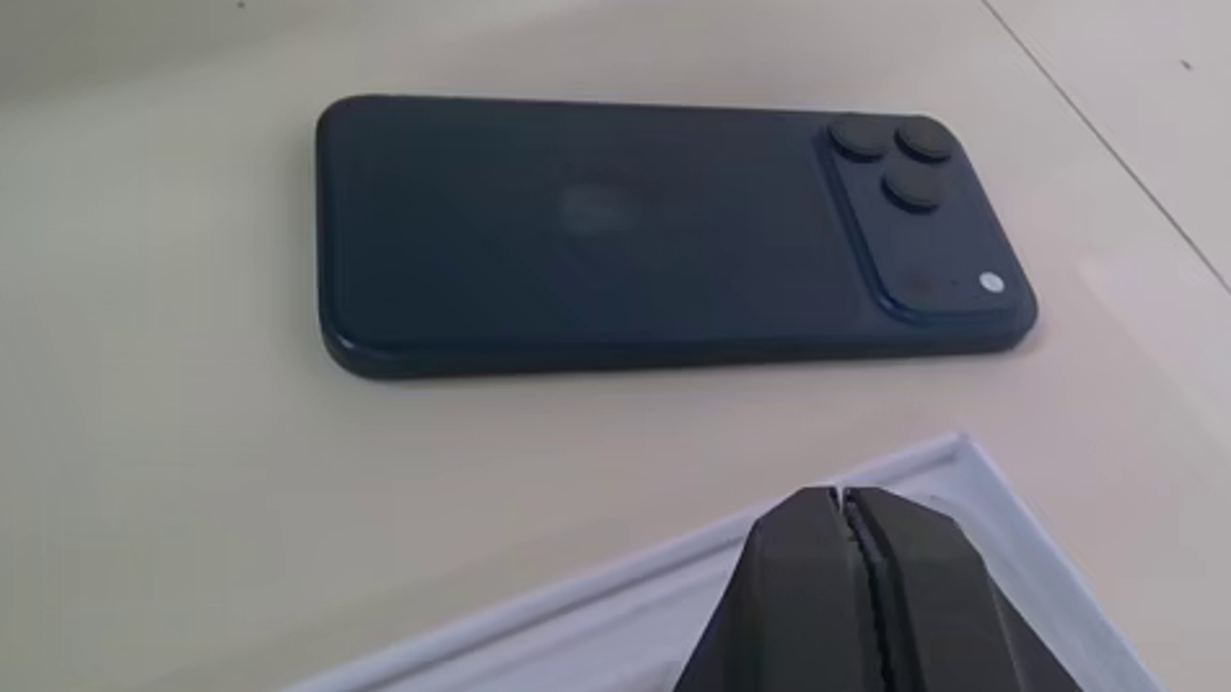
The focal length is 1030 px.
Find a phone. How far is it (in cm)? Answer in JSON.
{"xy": [542, 206], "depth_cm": 22.2}
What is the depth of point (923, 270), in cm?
23.5
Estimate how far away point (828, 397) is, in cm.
22.2
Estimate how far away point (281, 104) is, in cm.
23.2
